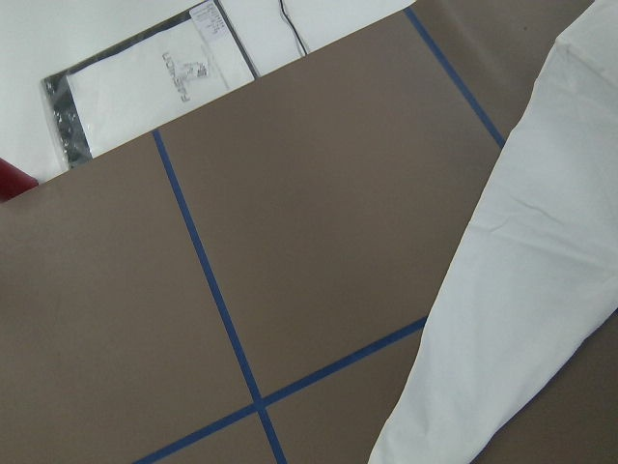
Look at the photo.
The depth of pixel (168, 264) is 57.7 cm.
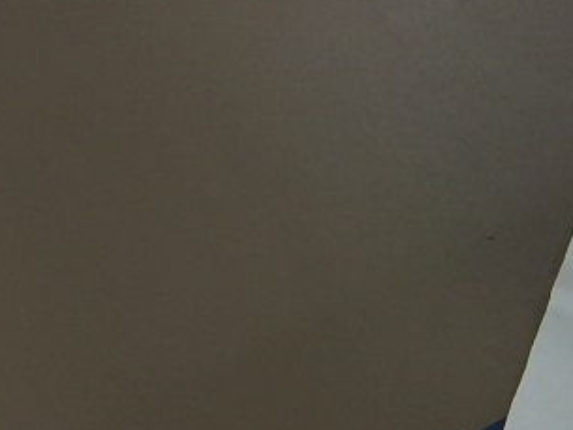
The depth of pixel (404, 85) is 46.1 cm.
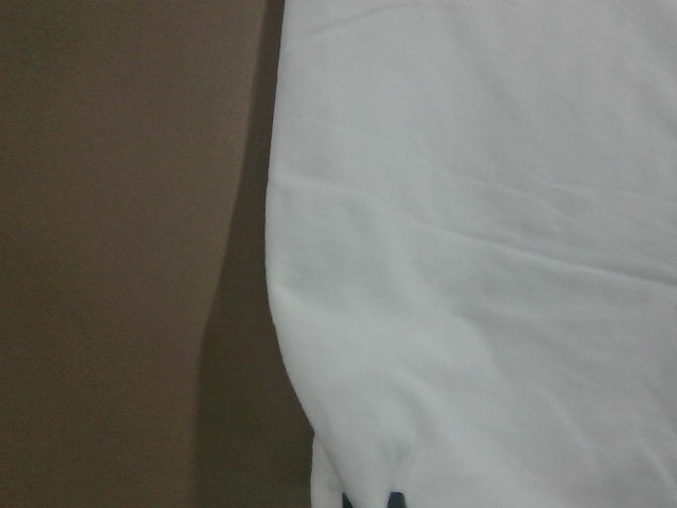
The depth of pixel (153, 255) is 17.5 cm.
